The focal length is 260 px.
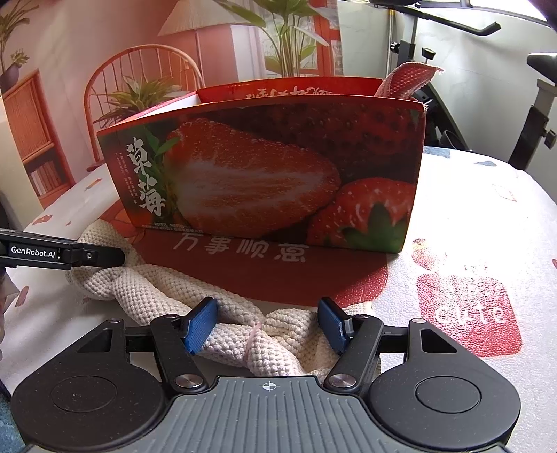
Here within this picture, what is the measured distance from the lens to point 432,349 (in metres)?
0.074

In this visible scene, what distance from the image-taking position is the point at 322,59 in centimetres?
76.9

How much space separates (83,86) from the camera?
0.600m

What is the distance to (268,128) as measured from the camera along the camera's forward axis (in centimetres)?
17.9

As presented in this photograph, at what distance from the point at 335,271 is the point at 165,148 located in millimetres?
190

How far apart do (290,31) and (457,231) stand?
857 millimetres

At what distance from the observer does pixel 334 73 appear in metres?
0.812

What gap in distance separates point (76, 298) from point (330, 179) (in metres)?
0.280

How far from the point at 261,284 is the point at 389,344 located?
138 mm

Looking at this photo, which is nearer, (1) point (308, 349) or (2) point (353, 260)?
(1) point (308, 349)

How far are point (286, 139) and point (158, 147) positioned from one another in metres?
0.125

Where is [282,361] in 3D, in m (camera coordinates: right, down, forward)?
(0.008, 0.057, 0.116)

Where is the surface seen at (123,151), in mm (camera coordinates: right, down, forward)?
(-151, -96, 236)

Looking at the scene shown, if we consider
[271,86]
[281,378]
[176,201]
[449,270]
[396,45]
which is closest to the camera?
[281,378]

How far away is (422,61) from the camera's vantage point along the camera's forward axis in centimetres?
68.5

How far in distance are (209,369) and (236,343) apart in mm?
37

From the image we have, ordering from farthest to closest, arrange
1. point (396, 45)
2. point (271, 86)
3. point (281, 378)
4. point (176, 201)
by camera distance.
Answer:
point (396, 45) > point (271, 86) > point (176, 201) > point (281, 378)

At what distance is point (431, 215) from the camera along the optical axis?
0.257m

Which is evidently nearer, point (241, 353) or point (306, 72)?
point (241, 353)

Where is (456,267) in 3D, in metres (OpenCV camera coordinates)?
(0.178, 0.024, 0.192)

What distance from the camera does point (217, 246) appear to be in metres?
0.261

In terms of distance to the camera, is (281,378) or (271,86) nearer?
(281,378)

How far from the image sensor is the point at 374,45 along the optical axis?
1011 mm
